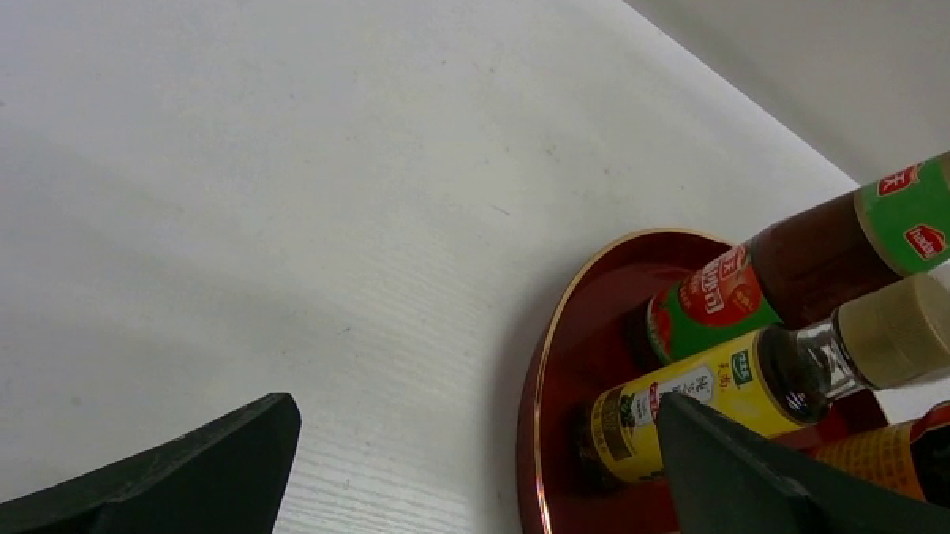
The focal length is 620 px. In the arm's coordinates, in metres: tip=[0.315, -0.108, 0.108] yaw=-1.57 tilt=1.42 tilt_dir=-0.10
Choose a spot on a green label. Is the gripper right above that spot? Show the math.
Green label: pixel (919, 215)
Going straight down, the gripper lands at: (333, 495)
Error right in the picture ≈ 0.150 m
Error up in the picture ≈ 0.089 m
Picture right, in the arm's axes = (cos(yaw), sin(yaw)) = (cos(-1.57), sin(-1.57)) = (0.001, -1.000)
Picture up, in the arm's axes = (-sin(yaw), cos(yaw)) = (1.000, 0.001)
Move = error right × picture right + error up × picture up = 0.150 × (0.001, -1.000) + 0.089 × (1.000, 0.001) = (0.089, -0.150) m
Target = tip + move = (0.315, -0.108) + (0.089, -0.150) = (0.404, -0.258) m
Length of the move = √(0.089² + (-0.150)²) = 0.174 m
Lined up (within 0.02 m)? 0.174 ≥ 0.02, so no
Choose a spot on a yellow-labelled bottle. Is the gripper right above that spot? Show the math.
Yellow-labelled bottle: pixel (775, 378)
Going straight down, the gripper lands at: (333, 495)
Error right in the picture ≈ 0.108 m
Error up in the picture ≈ 0.030 m
Picture right, in the arm's axes = (cos(yaw), sin(yaw)) = (cos(-1.57), sin(-1.57)) = (0.001, -1.000)
Picture up, in the arm's axes = (-sin(yaw), cos(yaw)) = (1.000, 0.001)
Move = error right × picture right + error up × picture up = 0.108 × (0.001, -1.000) + 0.030 × (1.000, 0.001) = (0.030, -0.108) m
Target = tip + move = (0.315, -0.108) + (0.030, -0.108) = (0.345, -0.216) m
Length of the move = √(0.030² + (-0.108)²) = 0.112 m
Lined up (within 0.02 m)? 0.112 ≥ 0.02, so no
